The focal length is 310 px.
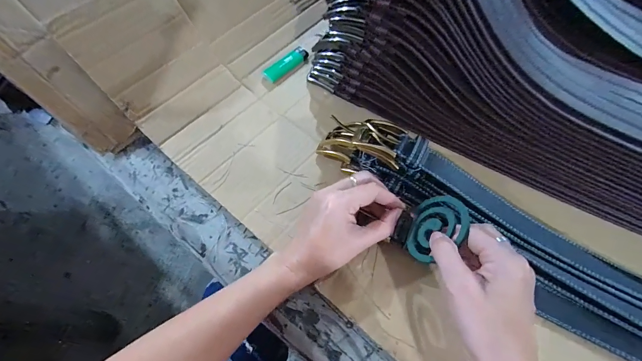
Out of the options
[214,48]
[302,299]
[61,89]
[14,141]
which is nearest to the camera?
[302,299]

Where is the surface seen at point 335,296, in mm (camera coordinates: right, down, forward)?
(15, 118, 310)

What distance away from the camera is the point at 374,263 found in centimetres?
33.2

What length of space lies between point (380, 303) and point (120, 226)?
1.258 m

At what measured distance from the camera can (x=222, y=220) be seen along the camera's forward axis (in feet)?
1.185

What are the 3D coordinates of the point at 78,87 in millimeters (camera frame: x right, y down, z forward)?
(-297, -113, 374)

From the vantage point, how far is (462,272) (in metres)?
0.231

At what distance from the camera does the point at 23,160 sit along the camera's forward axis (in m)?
1.416

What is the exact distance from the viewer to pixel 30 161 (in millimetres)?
1382

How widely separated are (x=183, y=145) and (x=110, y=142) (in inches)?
3.55

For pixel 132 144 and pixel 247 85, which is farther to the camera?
pixel 247 85

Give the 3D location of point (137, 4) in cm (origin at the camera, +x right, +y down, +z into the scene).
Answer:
(-22.9, -22.1, 38.3)

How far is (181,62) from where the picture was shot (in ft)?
1.398

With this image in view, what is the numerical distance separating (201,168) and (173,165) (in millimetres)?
41

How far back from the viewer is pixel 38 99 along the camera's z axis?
14.36 inches

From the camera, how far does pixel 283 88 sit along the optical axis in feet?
1.508

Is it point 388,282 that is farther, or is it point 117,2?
point 117,2

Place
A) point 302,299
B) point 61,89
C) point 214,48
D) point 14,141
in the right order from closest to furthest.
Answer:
1. point 302,299
2. point 61,89
3. point 214,48
4. point 14,141

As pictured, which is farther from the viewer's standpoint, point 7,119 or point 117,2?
point 7,119

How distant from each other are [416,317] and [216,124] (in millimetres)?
346

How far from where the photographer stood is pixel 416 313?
1.018ft

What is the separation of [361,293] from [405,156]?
0.153 metres

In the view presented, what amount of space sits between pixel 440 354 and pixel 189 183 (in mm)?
337
